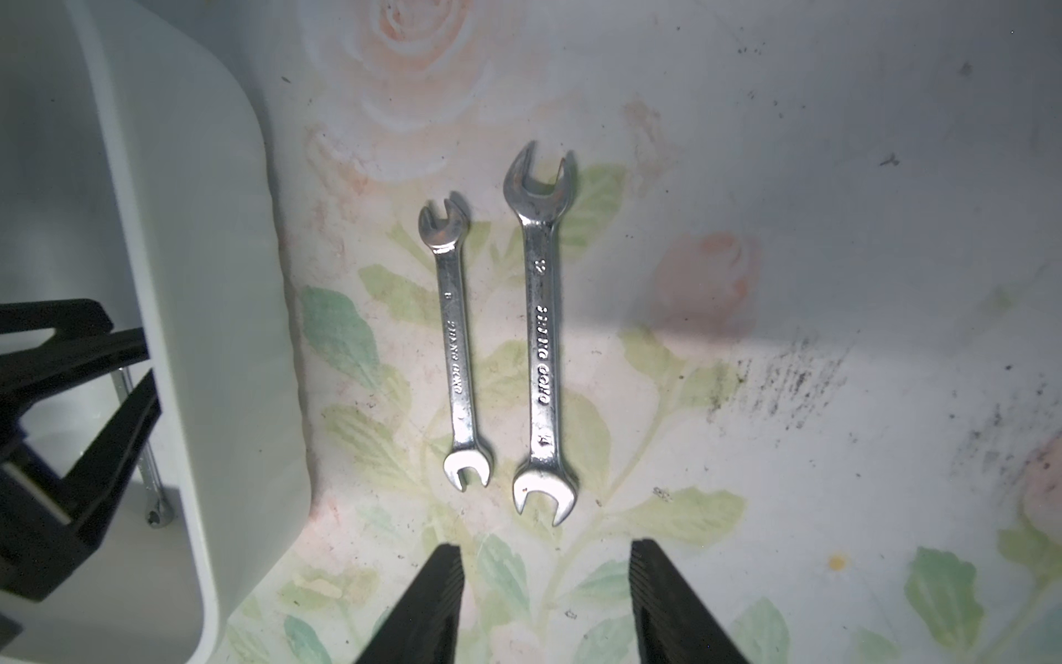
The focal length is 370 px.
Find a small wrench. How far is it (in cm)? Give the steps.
Pixel: (444, 233)
Endpoints: (443, 219), (469, 468)
Size in the image = √((469 − 443)² + (468 − 219)²) = 250 px
Real size ≈ 10.6 cm
Distance from the camera = focal length × real size ÷ size in the image = 370 × 10.6 ÷ 250 = 15.7 cm
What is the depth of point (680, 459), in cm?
16.6
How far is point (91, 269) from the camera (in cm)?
18.6
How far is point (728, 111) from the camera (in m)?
0.14
